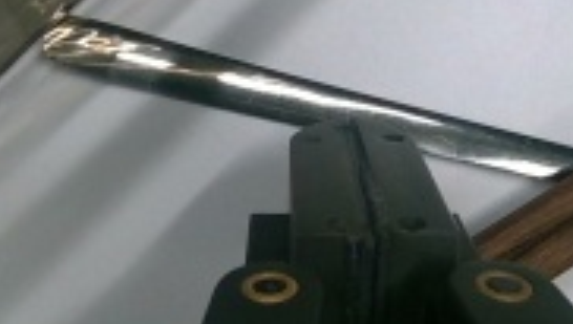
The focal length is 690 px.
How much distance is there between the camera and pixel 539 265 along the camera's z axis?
110 mm

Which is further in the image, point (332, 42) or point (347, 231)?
point (332, 42)

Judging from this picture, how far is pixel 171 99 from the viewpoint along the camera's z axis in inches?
4.68

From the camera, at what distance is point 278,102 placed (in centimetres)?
11.9

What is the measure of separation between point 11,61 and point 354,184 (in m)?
0.069

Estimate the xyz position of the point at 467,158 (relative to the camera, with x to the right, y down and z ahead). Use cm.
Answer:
(3.1, -0.1, 11.6)

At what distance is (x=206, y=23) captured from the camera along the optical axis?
0.123m

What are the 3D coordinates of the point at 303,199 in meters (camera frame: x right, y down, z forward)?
(0.002, 0.004, 0.082)

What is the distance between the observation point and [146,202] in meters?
0.114

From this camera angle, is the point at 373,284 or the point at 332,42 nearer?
the point at 373,284

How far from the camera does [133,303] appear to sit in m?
0.110

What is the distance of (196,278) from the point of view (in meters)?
0.111

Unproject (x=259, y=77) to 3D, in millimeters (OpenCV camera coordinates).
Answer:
(-5, -15, 120)

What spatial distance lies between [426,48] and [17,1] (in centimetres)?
7.0

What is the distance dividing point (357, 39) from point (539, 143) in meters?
0.036

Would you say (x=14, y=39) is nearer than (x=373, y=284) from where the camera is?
No

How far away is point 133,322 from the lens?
0.358 feet

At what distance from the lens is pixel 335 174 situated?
3.45 inches

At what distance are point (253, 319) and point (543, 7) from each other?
88 millimetres

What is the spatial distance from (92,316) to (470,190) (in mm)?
65
